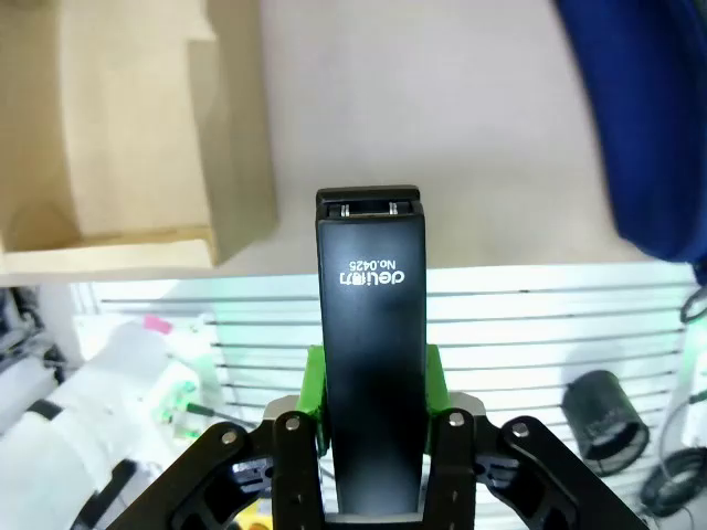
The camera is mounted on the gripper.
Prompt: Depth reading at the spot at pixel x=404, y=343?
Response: 10.0 centimeters

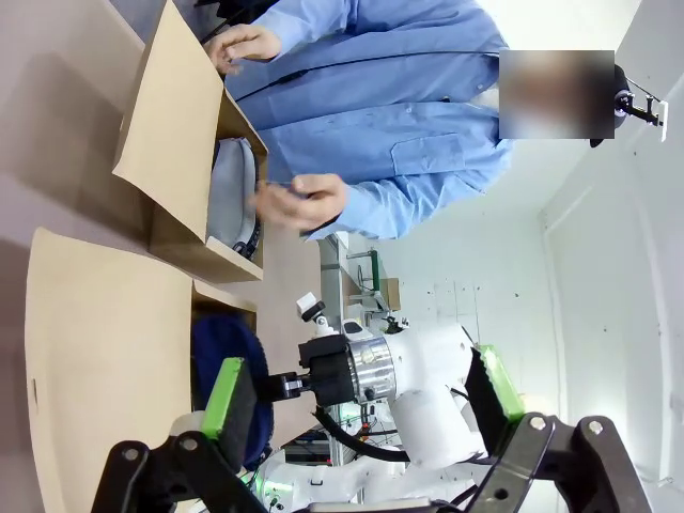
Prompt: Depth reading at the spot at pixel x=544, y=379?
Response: 321.4 centimeters

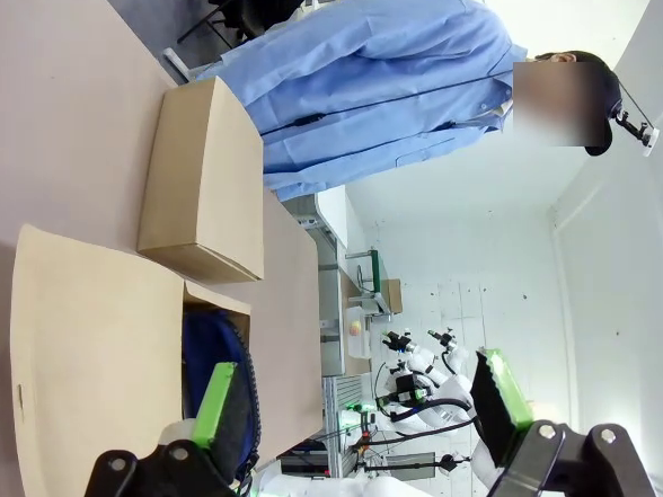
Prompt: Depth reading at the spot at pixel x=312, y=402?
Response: 108.3 centimeters

